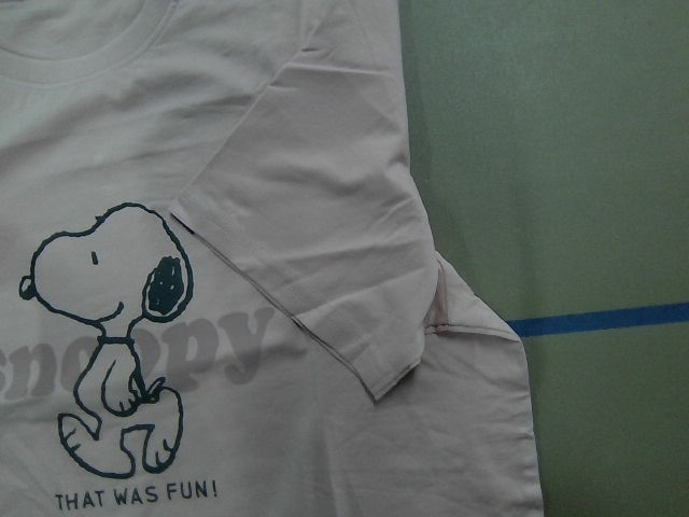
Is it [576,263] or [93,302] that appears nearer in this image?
[576,263]

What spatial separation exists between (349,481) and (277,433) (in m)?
0.050

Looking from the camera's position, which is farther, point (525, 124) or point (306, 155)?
point (306, 155)

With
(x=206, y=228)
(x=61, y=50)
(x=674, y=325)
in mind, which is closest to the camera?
(x=674, y=325)

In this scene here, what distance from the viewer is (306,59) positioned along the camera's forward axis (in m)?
0.303

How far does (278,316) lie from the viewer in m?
0.298

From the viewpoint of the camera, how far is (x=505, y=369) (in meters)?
0.273

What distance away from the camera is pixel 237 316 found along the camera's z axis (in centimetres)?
30.3

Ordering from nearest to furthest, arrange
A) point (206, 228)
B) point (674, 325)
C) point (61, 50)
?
point (674, 325) → point (206, 228) → point (61, 50)

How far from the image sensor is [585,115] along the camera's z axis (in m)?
0.275

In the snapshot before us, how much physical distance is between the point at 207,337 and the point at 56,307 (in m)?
0.106

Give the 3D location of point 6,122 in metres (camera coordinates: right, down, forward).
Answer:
(-0.229, -0.091, 0.336)

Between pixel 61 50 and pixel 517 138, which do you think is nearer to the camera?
pixel 517 138

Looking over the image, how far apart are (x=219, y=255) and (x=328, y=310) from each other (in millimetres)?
77

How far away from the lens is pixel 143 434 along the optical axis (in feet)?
1.013

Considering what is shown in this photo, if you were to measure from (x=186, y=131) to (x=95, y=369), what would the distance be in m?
0.162

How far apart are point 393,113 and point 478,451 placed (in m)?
0.198

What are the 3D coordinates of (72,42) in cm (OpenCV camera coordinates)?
(-18.1, -14.2, 33.0)

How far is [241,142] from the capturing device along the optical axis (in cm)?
30.7

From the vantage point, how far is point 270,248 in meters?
0.300

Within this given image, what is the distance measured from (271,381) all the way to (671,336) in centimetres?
22.1

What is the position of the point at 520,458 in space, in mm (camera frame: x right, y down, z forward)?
(95, 110, 271)

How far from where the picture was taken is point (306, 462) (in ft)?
0.951
